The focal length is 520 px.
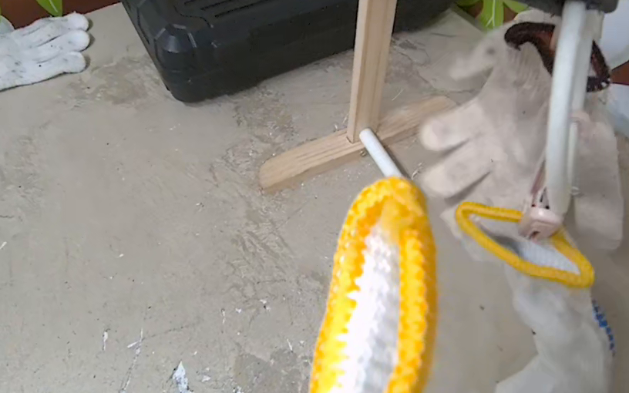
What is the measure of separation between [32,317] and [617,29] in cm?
60.3

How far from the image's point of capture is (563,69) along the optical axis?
0.548ft

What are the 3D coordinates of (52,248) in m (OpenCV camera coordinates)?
(-0.223, 0.041, 0.450)

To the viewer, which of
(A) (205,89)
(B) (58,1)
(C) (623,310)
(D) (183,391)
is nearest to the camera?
(D) (183,391)

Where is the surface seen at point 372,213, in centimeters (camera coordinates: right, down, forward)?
(1.2, 0.3, 10.1)

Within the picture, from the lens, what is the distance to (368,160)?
1.669 ft

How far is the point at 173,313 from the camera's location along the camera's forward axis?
41.2 cm

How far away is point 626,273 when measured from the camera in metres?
0.429

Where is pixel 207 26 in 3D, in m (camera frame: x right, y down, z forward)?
(-0.104, -0.155, 0.511)

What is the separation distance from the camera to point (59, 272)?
43.6cm

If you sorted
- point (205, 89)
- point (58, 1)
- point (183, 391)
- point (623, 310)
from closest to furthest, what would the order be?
point (183, 391) < point (623, 310) < point (205, 89) < point (58, 1)

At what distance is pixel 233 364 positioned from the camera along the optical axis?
1.270ft

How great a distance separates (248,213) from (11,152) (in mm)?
249

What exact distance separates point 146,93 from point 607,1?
498 mm

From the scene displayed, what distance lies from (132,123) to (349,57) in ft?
0.823

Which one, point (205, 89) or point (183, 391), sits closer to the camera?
point (183, 391)

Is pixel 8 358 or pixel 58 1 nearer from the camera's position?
pixel 8 358

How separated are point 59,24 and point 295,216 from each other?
1.289ft

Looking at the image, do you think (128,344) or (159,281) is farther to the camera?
(159,281)

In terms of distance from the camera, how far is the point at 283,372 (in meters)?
0.382

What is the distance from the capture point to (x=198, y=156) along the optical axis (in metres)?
0.512

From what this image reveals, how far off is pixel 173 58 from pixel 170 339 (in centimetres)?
25.2

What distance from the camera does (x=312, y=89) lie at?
0.572 meters
